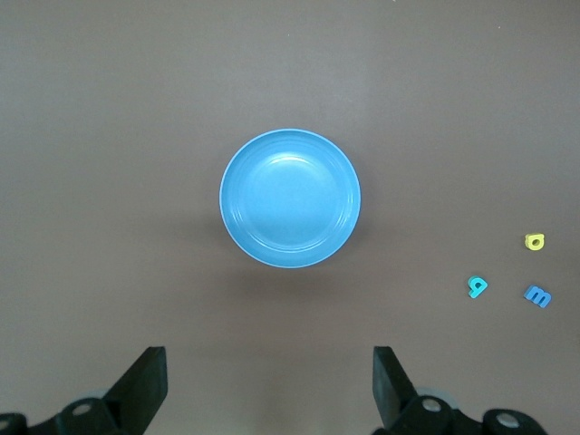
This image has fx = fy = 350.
If I'm looking through this camera, how far away is the blue plate seen at 291,198? Round it. Tell me briefly.
Answer: Looks like 51 cm.
Report the depth value at the spot at pixel 198,283. Round it. Tell me briefly.
Answer: The depth is 54 cm.
Depth estimate for the spot at pixel 24,178, please. Round it. Tell me briefly.
Answer: About 51 cm from the camera.
Has the spot at pixel 230,21 got more than 100 cm of space between it and the camera? (Y/N)
Answer: N
Tell which is farther away: the spot at pixel 153,58 or the spot at pixel 33,349. Tell me briefly.
Answer: The spot at pixel 33,349 is more distant.
What's the distance from my viewpoint to the spot at pixel 199,208? Round it. Tell me briefly.
Answer: Estimated at 52 cm.
Could you estimate how far the spot at pixel 286,196 is from the camera? Round it. Tell me briefly.
Answer: The depth is 51 cm.
Compute the norm of the vector from the spot at pixel 230,21 to the spot at pixel 199,208. Round it. Tell me briefly.
Answer: Estimated: 26 cm.
